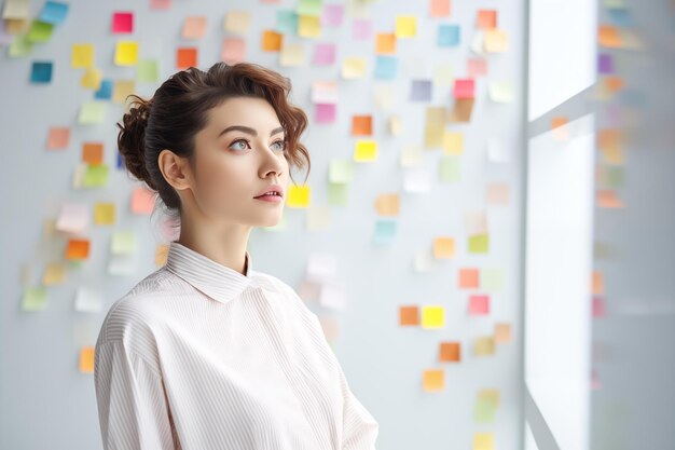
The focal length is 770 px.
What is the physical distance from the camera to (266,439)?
134 cm

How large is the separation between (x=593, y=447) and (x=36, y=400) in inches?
73.5

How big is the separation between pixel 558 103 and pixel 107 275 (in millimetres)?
1602

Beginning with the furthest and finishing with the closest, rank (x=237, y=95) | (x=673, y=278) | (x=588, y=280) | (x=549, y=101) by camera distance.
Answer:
1. (x=549, y=101)
2. (x=588, y=280)
3. (x=237, y=95)
4. (x=673, y=278)

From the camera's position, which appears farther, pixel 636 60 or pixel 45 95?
pixel 45 95

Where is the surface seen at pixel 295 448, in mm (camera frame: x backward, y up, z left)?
(-1403, -405, 75)

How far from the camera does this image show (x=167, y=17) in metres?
2.63

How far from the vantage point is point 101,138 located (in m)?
2.63

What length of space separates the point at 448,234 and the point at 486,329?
35cm

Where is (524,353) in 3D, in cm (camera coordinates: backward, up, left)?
(-264, -44, -64)

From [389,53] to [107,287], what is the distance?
4.10 ft

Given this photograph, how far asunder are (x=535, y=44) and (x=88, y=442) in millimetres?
2022

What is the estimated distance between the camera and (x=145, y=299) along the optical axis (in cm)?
137

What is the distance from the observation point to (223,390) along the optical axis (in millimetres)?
1344

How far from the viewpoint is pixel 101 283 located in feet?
8.65

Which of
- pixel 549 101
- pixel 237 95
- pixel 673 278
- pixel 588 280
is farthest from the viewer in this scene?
pixel 549 101

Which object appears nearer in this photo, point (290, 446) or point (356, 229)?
point (290, 446)

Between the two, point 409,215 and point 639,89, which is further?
point 409,215

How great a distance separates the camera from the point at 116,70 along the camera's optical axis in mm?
2629

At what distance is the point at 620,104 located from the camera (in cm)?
143

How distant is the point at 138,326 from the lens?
4.31 ft

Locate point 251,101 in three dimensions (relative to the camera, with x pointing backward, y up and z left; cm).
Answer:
(-151, 24, 17)

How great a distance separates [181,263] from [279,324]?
0.23m
